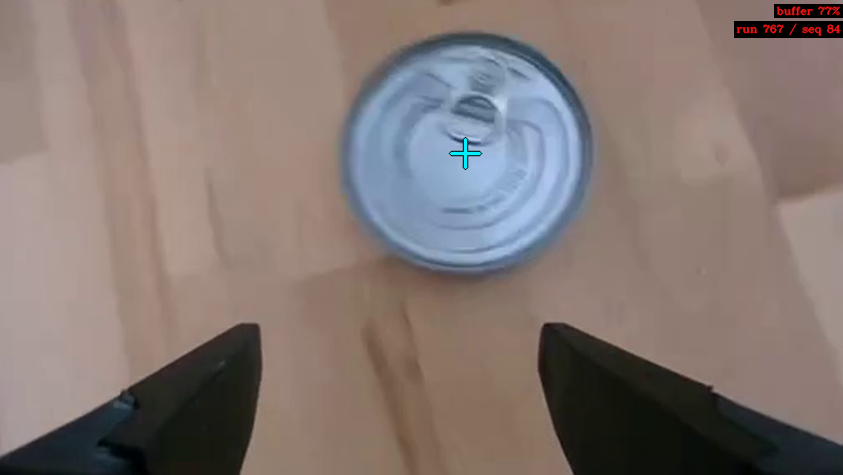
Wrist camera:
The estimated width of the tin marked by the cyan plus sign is 85 millimeters.
